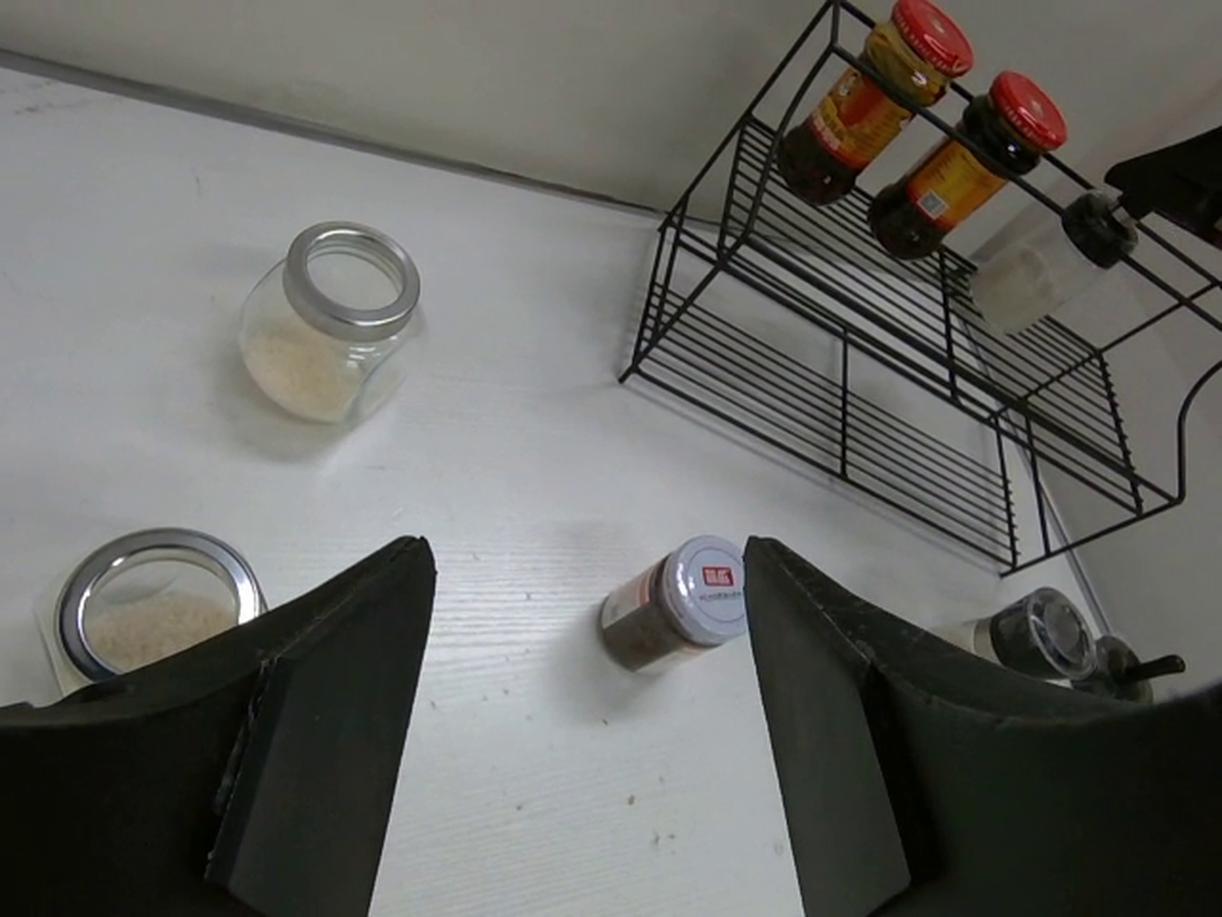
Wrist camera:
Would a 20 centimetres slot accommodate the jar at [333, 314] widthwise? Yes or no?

yes

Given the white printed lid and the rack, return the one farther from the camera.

the rack

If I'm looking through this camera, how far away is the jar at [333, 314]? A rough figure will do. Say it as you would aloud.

thirty-eight centimetres

